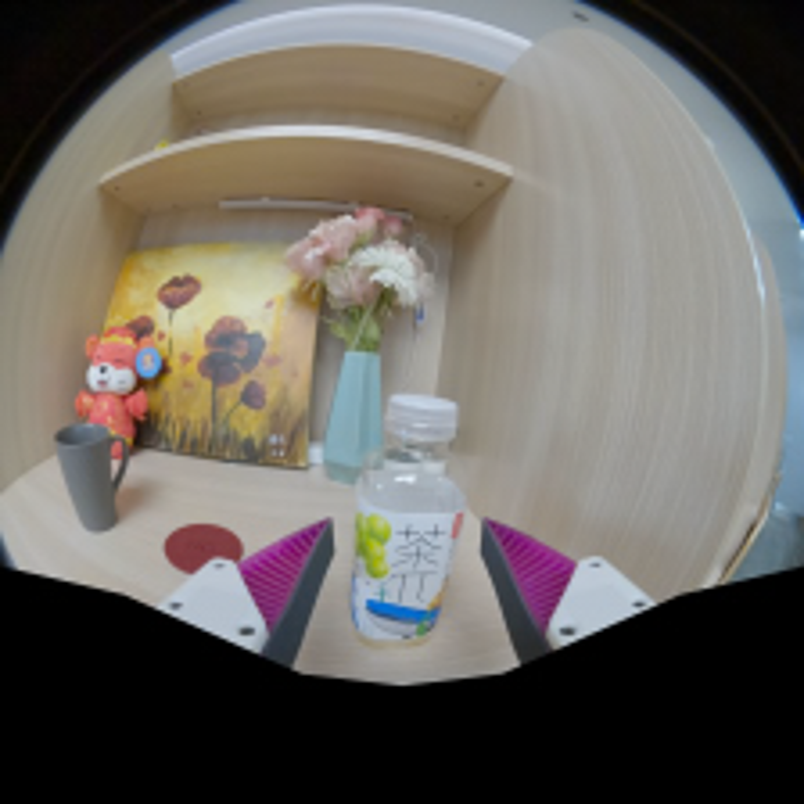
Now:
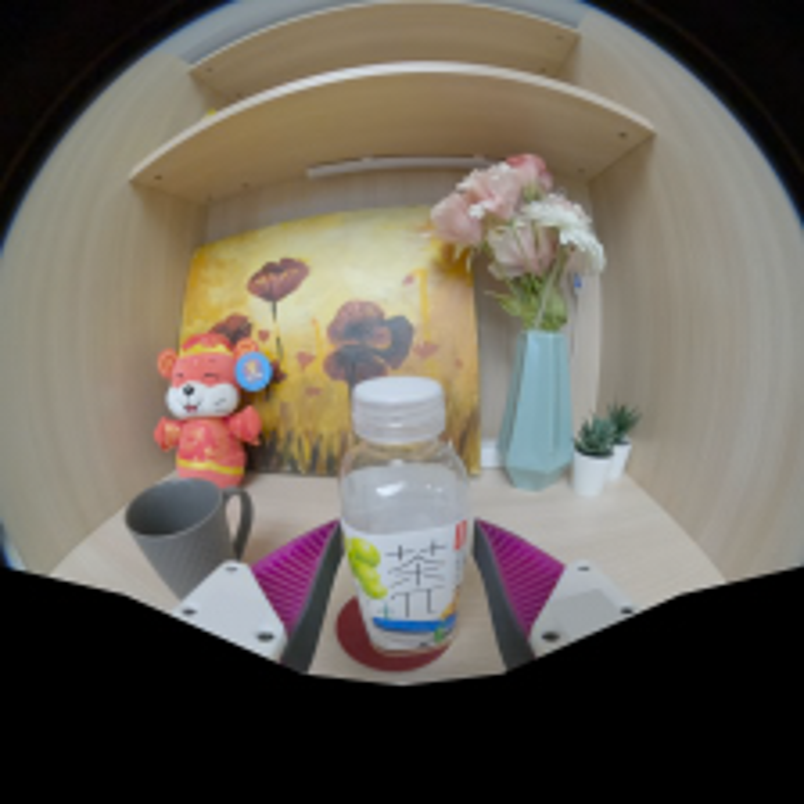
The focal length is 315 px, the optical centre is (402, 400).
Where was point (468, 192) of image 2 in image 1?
[314, 237]
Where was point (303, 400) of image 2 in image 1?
[180, 390]
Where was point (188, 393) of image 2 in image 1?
[102, 371]
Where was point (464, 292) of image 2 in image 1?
[309, 317]
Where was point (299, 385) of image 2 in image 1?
[179, 379]
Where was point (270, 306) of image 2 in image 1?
[169, 313]
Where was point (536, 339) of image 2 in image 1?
[352, 357]
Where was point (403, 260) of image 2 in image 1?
[269, 287]
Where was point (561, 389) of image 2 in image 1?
[369, 399]
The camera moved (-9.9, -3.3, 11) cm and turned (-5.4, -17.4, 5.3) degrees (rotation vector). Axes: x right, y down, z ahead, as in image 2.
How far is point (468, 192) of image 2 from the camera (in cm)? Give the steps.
Same point in image 1: (314, 237)
Lens distortion: too large to triangulate
Depth by eye ≈ 27.9 cm
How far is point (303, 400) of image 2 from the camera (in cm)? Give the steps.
Same point in image 1: (180, 390)
Lens distortion: too large to triangulate
Depth by eye ≈ 42.7 cm
